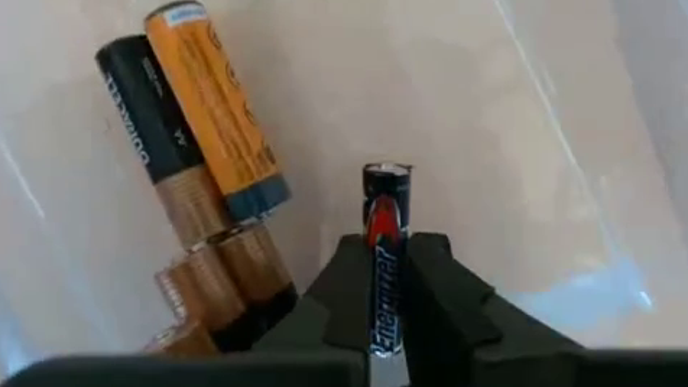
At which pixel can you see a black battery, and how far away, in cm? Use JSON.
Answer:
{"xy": [385, 211], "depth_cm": 9.9}

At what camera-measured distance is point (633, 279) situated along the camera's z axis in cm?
14.8

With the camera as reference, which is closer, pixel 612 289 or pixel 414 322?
pixel 414 322

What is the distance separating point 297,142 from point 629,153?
10.7 centimetres

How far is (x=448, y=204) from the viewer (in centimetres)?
14.0

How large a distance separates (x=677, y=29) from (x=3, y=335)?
22.3 centimetres

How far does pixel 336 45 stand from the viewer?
0.452ft

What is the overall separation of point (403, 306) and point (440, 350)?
2.1cm

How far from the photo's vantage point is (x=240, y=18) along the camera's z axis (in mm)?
134

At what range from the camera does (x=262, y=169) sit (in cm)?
11.3

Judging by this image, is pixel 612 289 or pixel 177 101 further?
pixel 612 289

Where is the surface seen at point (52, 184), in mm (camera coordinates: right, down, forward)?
(-77, -3, 122)

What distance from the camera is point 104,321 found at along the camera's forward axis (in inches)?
4.82

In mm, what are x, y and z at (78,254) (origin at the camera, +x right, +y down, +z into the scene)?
(-70, 16, 122)

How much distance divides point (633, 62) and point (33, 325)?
0.640 ft

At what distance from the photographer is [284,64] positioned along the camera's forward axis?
0.14 meters

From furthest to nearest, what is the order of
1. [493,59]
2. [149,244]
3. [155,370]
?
[493,59] > [149,244] > [155,370]

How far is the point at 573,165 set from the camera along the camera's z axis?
14.8cm
